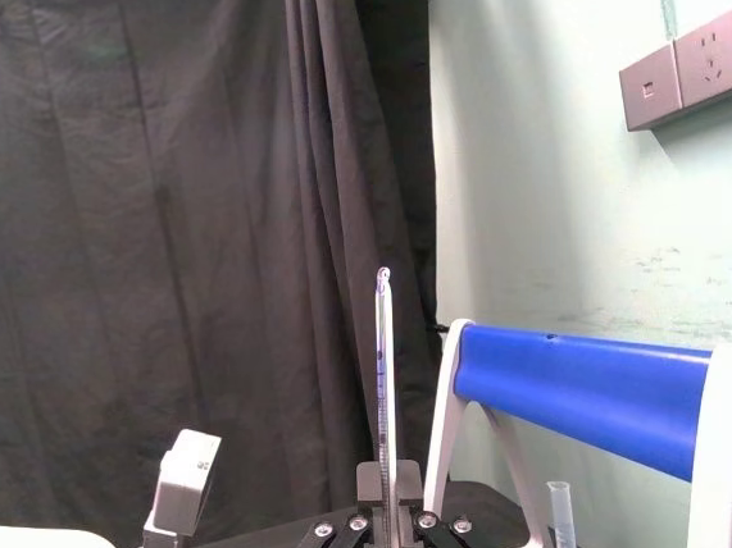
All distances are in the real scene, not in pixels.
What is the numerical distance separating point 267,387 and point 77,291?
18.74 inches

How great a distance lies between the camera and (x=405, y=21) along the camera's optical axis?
3.889 ft

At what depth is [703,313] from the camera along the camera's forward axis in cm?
67.0

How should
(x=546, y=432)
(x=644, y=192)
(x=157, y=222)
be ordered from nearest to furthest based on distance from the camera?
(x=644, y=192) → (x=546, y=432) → (x=157, y=222)

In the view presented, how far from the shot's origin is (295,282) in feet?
3.65

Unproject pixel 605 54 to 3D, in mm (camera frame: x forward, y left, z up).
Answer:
(777, -362, 332)

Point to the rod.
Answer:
[385, 389]

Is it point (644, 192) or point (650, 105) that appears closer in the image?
point (650, 105)

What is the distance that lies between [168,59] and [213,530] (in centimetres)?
107.5

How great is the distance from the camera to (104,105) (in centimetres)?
112.2

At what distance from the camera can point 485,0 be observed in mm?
1043

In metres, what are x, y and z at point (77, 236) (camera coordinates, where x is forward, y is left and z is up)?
(1.114, 0.644, 0.084)

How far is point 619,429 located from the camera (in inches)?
12.05

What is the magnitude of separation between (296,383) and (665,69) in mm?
858

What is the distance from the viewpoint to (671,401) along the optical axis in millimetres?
276

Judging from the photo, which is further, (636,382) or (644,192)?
(644,192)

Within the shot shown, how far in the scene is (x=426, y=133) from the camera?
3.887 ft

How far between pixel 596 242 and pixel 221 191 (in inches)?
30.63
